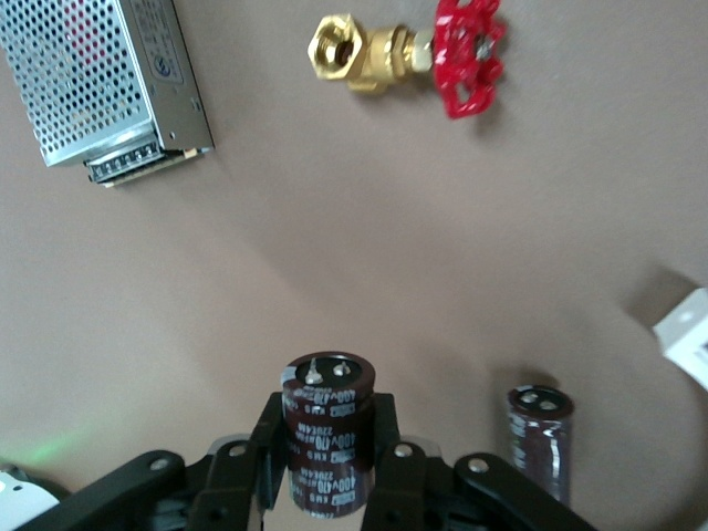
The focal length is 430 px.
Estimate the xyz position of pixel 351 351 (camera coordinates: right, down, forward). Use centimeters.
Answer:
(-0.4, 4.8, 25.2)

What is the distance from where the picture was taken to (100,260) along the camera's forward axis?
31.9 cm

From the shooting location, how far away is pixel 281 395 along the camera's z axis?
0.156 m

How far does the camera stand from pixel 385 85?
0.201 metres

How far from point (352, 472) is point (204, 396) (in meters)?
0.211

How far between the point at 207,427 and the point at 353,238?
0.195 meters

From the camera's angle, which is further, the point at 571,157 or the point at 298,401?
the point at 571,157

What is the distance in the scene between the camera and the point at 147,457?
4.37 inches

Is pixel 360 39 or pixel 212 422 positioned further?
pixel 212 422

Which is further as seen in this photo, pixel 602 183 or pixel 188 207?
pixel 188 207

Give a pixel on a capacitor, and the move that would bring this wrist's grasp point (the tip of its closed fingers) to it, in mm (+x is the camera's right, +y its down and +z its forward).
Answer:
(329, 443), offset (2, -10, -34)

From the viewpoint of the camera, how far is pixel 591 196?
185 mm

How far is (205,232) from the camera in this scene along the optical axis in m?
0.273

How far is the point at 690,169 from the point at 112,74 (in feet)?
0.901

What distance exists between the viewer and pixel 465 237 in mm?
210

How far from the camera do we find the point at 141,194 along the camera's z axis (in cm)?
28.7

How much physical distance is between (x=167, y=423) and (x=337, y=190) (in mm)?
240

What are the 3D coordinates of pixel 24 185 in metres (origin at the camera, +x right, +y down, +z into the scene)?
(-0.259, -0.066, 0.331)
